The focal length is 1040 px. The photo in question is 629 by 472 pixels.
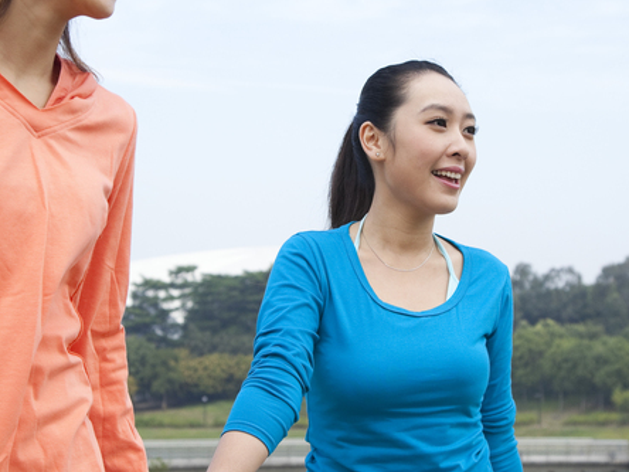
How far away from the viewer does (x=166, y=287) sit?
7466 centimetres

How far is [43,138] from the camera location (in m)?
1.74

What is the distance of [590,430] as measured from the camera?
6515 centimetres

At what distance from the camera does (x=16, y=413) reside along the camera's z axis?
158 centimetres

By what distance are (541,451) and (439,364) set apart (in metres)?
46.7

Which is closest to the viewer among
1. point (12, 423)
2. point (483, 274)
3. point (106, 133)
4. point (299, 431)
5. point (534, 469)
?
point (12, 423)

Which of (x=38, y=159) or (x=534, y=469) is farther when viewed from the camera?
(x=534, y=469)

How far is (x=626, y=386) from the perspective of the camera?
7000cm

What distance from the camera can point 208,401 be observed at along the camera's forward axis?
64.2m

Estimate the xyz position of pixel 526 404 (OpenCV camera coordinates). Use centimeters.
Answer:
(1554, 1237, 7554)

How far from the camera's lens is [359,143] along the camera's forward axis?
2.35 m

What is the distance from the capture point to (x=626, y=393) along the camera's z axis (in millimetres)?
68257

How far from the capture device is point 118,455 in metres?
1.85

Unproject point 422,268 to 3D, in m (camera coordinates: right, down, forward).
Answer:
(0.23, 0.07, 2.19)

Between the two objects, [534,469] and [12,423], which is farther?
[534,469]

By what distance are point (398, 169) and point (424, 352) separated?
1.35 ft

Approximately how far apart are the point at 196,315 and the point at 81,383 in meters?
73.1

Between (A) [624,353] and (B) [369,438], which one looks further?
(A) [624,353]

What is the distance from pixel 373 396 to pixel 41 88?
81 cm

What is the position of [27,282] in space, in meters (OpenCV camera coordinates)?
(-0.44, 0.07, 1.62)

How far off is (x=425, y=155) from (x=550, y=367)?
71.9 metres

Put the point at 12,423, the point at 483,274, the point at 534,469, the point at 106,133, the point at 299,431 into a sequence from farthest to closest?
the point at 299,431
the point at 534,469
the point at 483,274
the point at 106,133
the point at 12,423

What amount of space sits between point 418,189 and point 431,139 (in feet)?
0.34
